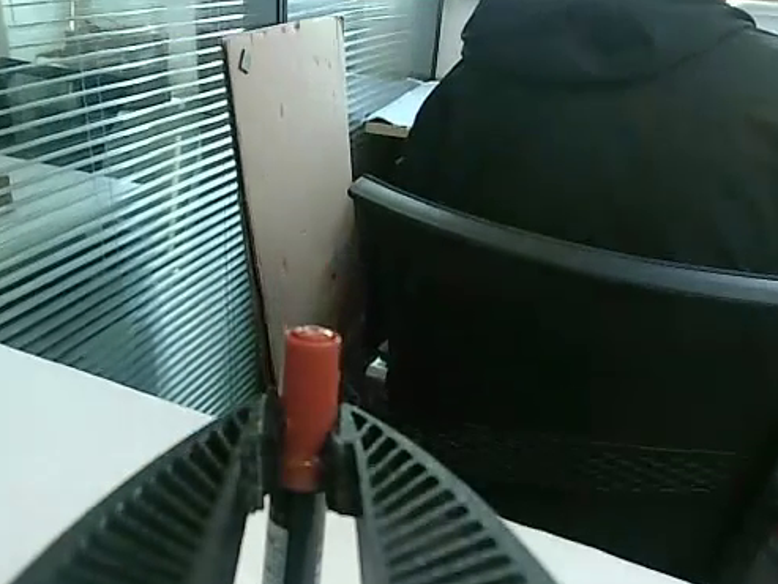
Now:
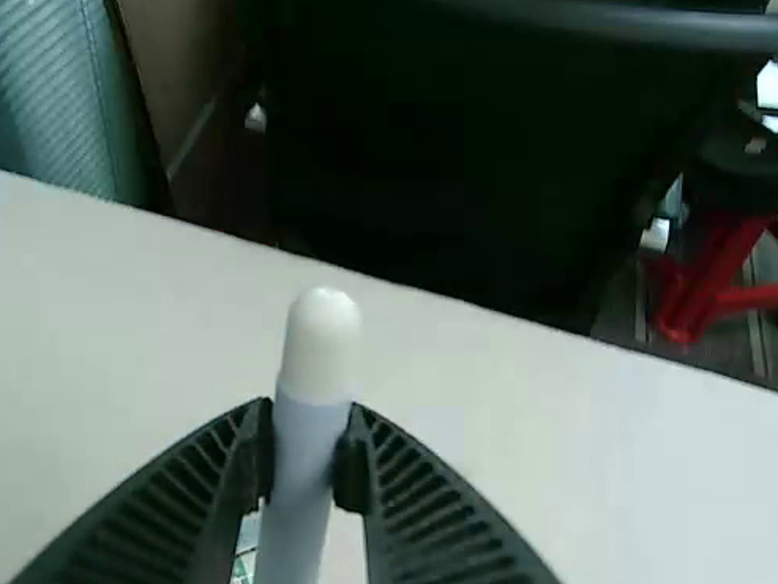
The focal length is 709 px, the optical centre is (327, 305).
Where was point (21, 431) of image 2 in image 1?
out of view
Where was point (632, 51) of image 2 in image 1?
[757, 314]
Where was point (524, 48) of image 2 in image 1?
[646, 309]
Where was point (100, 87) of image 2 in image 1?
[228, 343]
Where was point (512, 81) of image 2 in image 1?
[634, 340]
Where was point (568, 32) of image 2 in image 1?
[690, 295]
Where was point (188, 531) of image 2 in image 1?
on the gripper
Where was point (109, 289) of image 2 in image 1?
hidden
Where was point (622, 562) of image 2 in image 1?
out of view
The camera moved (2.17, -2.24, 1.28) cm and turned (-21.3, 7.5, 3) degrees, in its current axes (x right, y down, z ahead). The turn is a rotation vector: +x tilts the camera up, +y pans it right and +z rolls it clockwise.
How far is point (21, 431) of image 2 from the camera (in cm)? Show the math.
Same point in image 1: out of view, so can't triangulate
Depth by eye: about 44.4 cm
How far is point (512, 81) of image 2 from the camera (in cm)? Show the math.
Same point in image 1: (634, 340)
Lens distortion: small
Without the rotation = (634, 340) rotated by (21.3, -7.5, -3) degrees = (536, 58)
Shift in x = 536 - 512 = 24 px
Pixels from centre = 536 - 327 = 209 px
Depth = (focal length * move right - pixels from centre * move ahead) / shift = (709 * 2.17 - 209 * 1.28) / 24 = (1538.53 - 267.52) / 24 = 1271.01 / 24 = 53.0 cm
